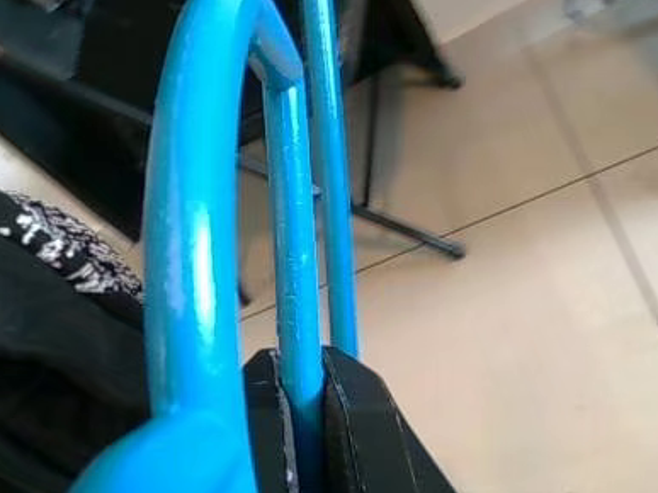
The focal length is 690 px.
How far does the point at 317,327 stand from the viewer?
0.091 metres

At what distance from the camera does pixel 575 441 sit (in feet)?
2.857

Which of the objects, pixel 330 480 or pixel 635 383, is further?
pixel 635 383

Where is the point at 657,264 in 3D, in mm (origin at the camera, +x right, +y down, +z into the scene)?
(415, 24, 924)

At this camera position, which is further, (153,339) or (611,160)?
(611,160)

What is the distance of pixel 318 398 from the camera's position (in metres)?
0.087

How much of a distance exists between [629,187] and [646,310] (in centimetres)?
18.0

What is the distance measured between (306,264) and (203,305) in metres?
0.039

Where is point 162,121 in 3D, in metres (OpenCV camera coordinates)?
(-0.015, -0.011, 0.059)

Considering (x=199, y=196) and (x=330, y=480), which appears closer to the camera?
(x=199, y=196)

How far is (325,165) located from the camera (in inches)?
4.94

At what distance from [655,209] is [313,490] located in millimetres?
983

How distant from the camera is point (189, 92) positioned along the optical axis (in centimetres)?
5.9

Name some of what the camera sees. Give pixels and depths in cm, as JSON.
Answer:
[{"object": "blue bar", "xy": [215, 300], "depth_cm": 5.6}]

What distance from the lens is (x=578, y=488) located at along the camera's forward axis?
84.2 centimetres

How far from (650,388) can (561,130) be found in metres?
0.424

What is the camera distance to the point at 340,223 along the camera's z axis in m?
0.129

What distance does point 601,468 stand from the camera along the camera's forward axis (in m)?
0.846
